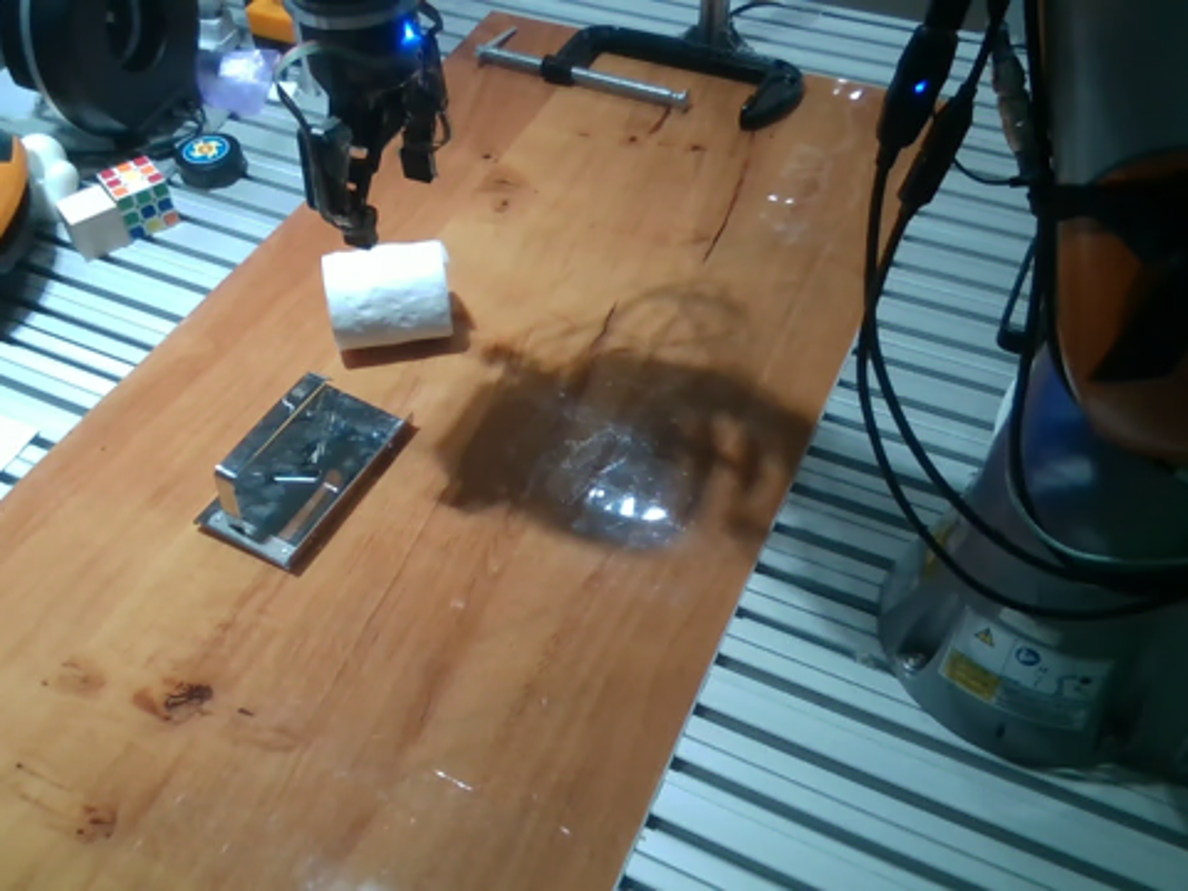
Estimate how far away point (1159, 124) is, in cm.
45.4
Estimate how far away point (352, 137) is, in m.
0.744
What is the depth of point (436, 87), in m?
0.813
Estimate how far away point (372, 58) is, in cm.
70.5
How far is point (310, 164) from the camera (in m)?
0.734
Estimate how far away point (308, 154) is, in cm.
72.9
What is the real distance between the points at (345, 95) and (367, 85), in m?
0.017
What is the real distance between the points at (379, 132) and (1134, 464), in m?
0.492
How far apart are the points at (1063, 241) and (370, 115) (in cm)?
44.0
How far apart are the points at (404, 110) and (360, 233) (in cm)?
8.9
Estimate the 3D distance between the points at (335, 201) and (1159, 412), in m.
0.495
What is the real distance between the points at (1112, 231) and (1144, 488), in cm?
12.4
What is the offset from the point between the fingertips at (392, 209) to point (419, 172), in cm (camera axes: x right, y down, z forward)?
1.8, -3.2, 2.1
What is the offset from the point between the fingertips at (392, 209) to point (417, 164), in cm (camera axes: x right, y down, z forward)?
1.6, -3.7, 1.7
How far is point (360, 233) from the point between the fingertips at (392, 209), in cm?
5.1
